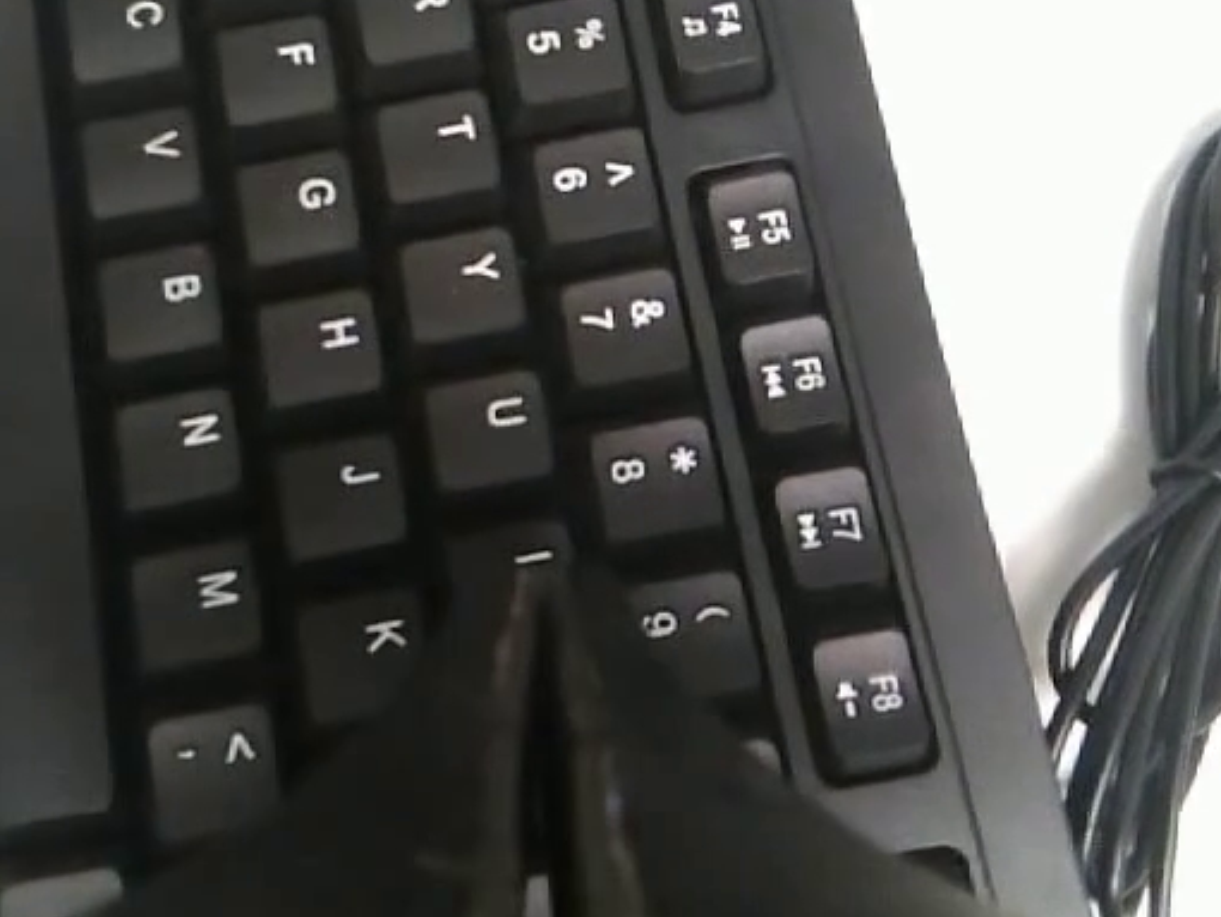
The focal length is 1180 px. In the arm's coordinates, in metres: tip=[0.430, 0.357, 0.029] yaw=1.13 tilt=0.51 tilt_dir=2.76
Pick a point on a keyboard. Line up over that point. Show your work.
Keyboard: at (319, 238)
Spot straight below the gripper: (542, 689)
Gap right in the image ≈ -0.029 m
Gap up in the image ≈ 0.057 m
Image right, in the arm's axes = (cos(yaw), sin(yaw)) = (cos(1.13), sin(1.13)) = (0.427, 0.904)
Image up, in the arm's axes = (-sin(yaw), cos(yaw)) = (-0.904, 0.427)
Move = gap right × image right + gap up × image up = -0.029 × (0.427, 0.904) + 0.057 × (-0.904, 0.427) = (-0.064, -0.002) m
New position = tip + move = (0.430, 0.357) + (-0.064, -0.002) = (0.366, 0.355) m
Distance to move = √((-0.064)² + (-0.002)²) = 0.064 m
Lined up before moving (within 0.02 m)? 0.064 ≥ 0.02, so no
